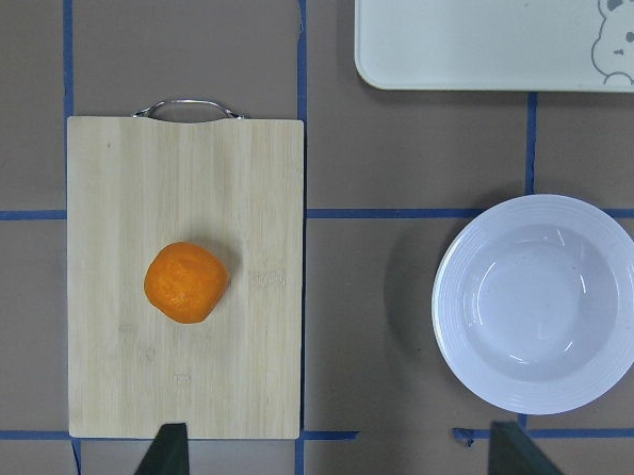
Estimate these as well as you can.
1. Could a small leftward step, from the camera's view, help line the gripper up with the orange at (188, 279)?
Yes
2. Would the white round plate at (533, 292) be on the right or left hand side of a person facing the camera head-on?
Left
3. Would the NumPy slice img[:, img.shape[1] // 2:] include the orange at (188, 279)?
No
